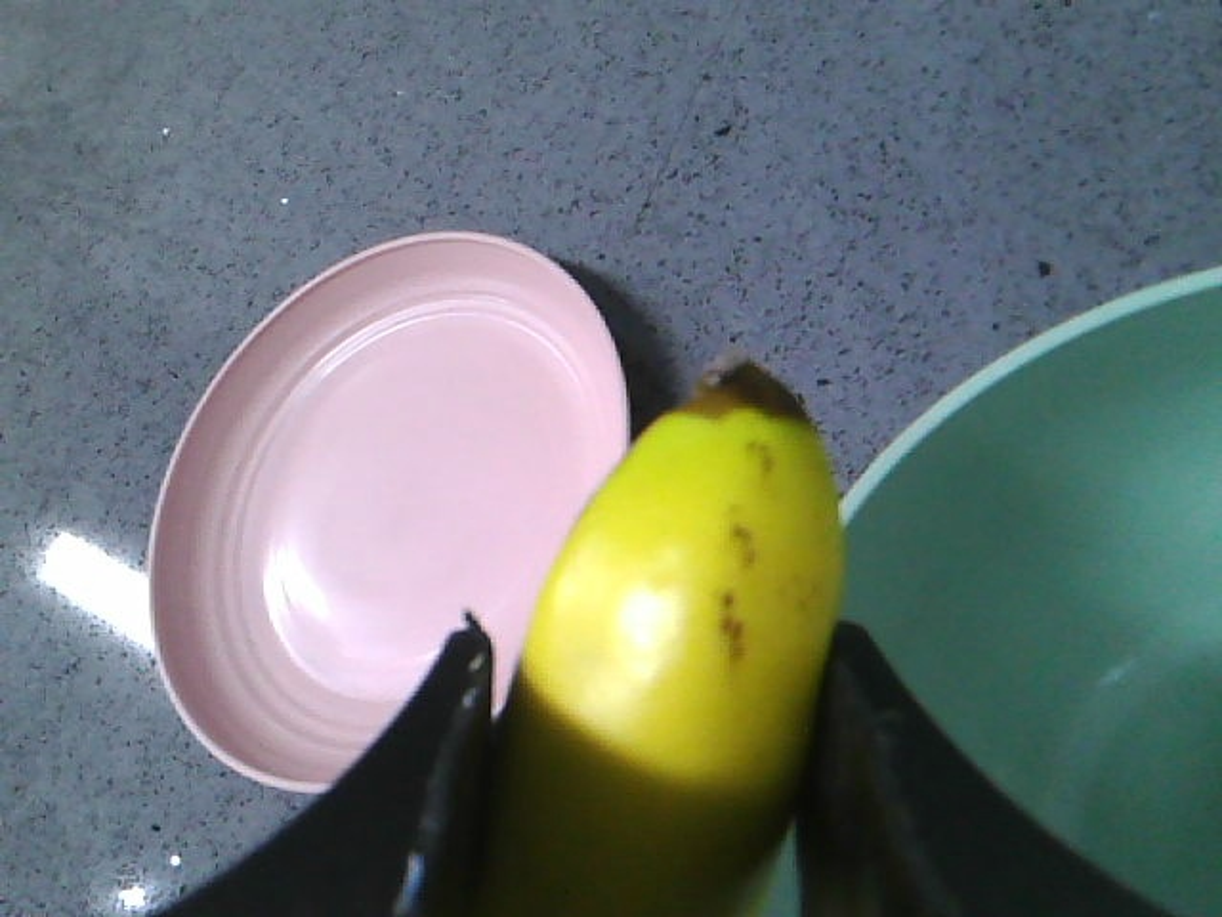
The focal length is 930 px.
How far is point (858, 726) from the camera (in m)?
0.09
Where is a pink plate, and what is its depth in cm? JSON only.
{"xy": [388, 463], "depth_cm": 33.8}
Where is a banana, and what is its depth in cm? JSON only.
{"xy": [659, 715], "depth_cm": 8.8}
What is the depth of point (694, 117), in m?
0.35
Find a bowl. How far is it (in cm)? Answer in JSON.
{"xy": [1037, 524], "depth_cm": 19.4}
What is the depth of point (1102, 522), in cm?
19.7
